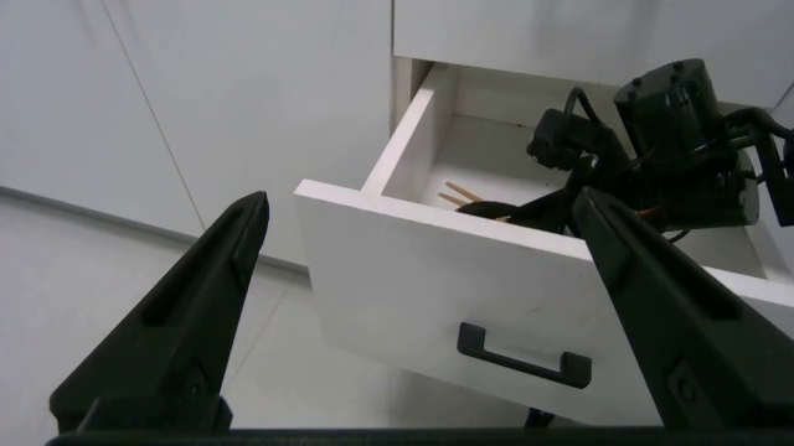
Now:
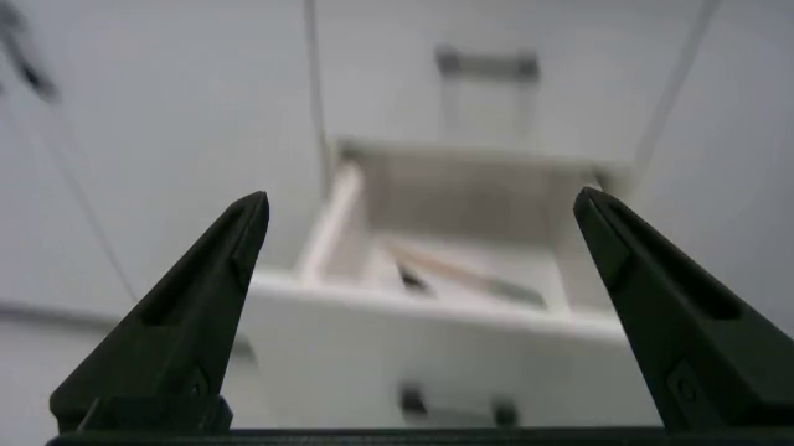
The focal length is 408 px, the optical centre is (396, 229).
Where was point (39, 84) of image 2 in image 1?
out of view
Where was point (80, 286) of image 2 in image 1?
[155, 203]
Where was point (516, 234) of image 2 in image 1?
hidden
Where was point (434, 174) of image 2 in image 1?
[511, 110]
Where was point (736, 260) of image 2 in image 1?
out of view
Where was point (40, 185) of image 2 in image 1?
[119, 100]
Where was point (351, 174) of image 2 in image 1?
[422, 96]
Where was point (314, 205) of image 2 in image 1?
[379, 133]
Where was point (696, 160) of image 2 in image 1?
out of view
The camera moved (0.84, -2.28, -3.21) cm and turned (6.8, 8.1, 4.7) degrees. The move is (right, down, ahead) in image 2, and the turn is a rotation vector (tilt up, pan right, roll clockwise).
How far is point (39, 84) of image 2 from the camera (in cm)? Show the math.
Same point in image 1: out of view, so can't triangulate
Estimated depth: about 50.3 cm
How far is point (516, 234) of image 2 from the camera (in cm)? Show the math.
Same point in image 1: hidden, so can't triangulate
Estimated depth: about 64.4 cm
